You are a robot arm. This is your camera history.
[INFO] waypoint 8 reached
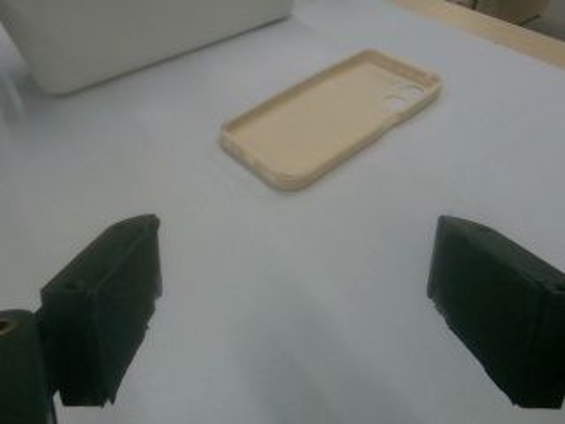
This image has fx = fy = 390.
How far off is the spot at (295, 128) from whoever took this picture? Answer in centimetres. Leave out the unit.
28.3
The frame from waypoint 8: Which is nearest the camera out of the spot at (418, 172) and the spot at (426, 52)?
spot at (418, 172)
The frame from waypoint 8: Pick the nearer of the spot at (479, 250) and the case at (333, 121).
spot at (479, 250)
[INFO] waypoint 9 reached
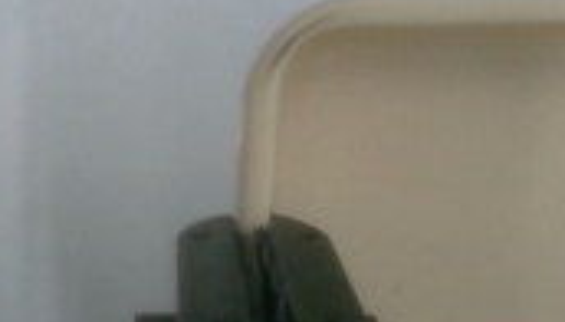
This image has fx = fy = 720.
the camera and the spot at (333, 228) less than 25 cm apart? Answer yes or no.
yes
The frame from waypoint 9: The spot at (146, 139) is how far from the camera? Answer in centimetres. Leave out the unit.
16.2
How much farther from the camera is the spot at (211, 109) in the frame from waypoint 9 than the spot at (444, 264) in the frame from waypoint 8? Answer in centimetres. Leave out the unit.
7.9
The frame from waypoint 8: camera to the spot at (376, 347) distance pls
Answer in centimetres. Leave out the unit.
17.9
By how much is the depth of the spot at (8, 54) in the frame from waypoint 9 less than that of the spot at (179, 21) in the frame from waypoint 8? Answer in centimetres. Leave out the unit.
18.3
